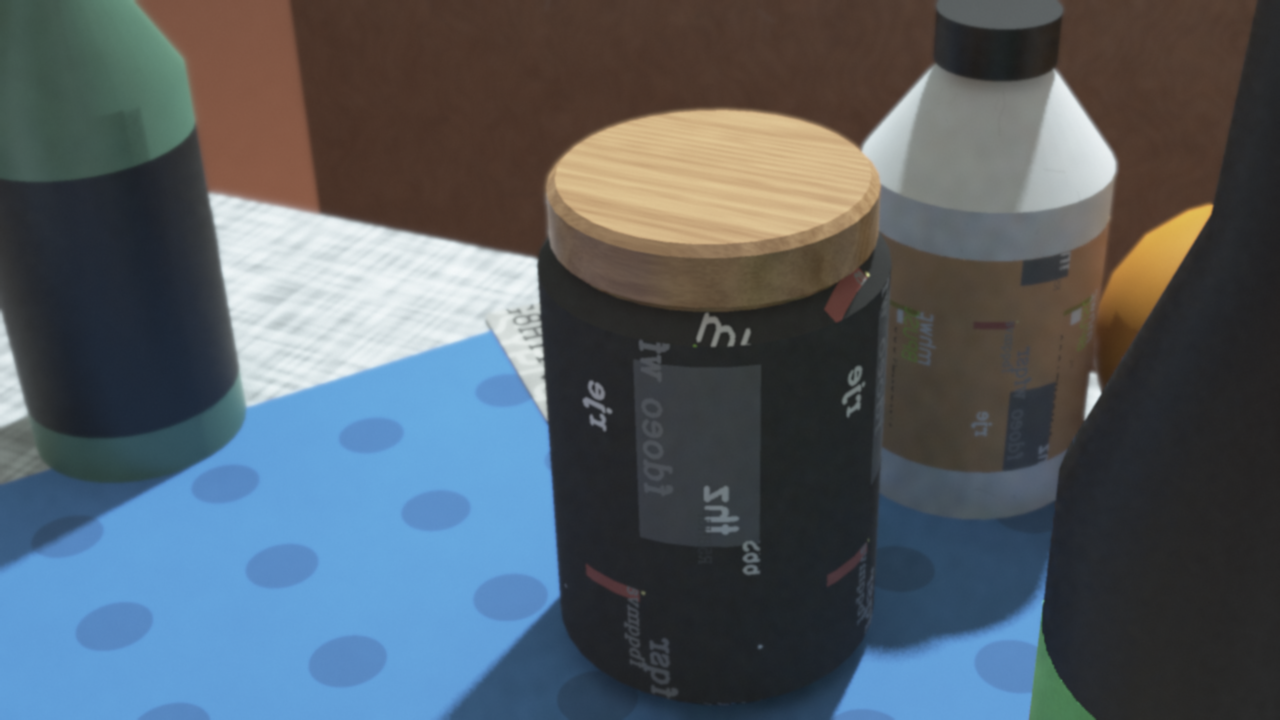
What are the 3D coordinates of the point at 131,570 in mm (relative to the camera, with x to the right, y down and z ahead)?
(-132, 55, 439)

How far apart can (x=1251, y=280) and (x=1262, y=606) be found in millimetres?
38

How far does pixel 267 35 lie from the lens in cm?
287.7

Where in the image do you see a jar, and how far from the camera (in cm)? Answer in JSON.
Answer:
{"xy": [715, 400], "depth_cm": 33.9}

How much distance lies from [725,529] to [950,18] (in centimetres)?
13.7

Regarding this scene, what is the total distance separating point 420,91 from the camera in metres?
0.760

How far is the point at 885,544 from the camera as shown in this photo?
1.440ft

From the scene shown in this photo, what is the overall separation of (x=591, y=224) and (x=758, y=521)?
0.238ft

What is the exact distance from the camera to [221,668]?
40.5 centimetres

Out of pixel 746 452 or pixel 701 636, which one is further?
pixel 701 636

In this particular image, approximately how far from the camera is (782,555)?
362 mm

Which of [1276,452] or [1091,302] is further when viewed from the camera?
[1091,302]

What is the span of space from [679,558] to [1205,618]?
0.173 metres

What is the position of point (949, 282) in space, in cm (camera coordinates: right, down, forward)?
(7.6, -1.9, 41.3)

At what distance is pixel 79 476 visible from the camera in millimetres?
474

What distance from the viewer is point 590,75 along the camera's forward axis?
715 millimetres

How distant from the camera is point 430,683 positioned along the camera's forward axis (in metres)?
0.398

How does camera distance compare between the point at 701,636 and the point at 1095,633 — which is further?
the point at 701,636
